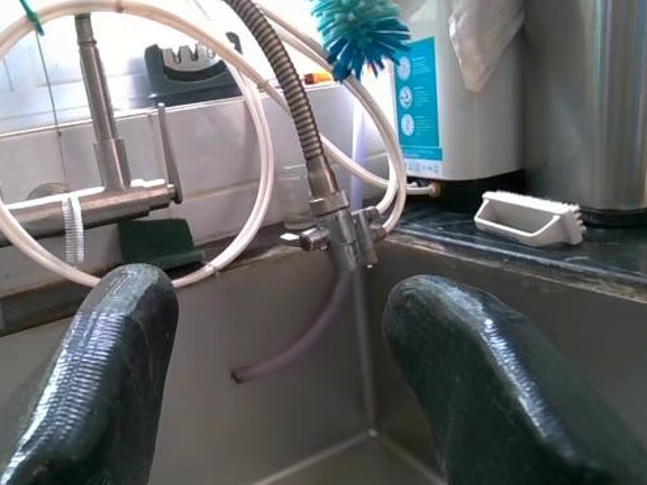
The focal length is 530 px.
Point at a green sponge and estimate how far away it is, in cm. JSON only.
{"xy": [158, 242], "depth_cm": 44.7}
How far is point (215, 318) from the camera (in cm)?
44.1
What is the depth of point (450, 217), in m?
0.439
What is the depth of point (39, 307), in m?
0.394
